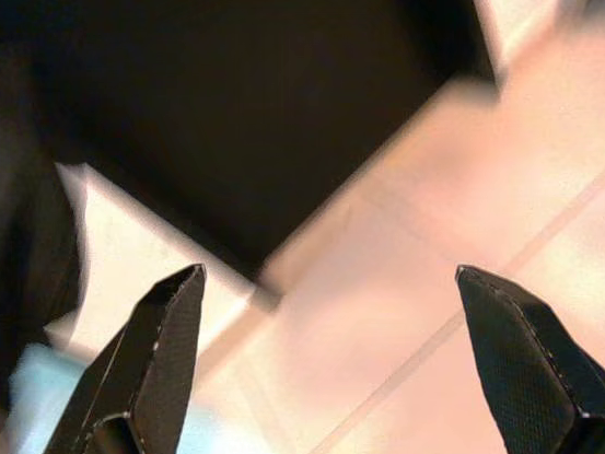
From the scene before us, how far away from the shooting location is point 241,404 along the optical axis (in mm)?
958

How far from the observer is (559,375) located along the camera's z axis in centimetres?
7.4

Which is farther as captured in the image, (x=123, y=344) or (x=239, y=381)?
(x=239, y=381)

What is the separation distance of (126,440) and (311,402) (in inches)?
34.77

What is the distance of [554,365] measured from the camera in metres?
0.076

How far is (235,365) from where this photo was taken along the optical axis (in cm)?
102.0

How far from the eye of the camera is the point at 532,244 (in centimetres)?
85.5

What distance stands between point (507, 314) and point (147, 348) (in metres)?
0.070

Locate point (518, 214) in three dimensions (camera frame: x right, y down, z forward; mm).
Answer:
(431, -25, 892)

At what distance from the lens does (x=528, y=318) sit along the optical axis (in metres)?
0.086

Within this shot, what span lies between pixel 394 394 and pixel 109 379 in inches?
32.96

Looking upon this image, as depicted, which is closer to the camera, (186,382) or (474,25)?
(186,382)

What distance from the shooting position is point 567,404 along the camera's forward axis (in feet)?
0.231

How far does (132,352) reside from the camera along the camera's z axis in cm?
7.9

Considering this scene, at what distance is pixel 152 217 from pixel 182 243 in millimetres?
81

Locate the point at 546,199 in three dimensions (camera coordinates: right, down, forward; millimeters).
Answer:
(482, -55, 882)

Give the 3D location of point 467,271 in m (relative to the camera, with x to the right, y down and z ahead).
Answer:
(0.042, 0.011, 0.115)

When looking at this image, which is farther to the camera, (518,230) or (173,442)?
(518,230)

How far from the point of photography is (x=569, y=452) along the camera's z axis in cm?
7.2

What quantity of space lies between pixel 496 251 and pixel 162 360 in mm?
894

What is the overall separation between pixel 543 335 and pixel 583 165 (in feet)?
3.141
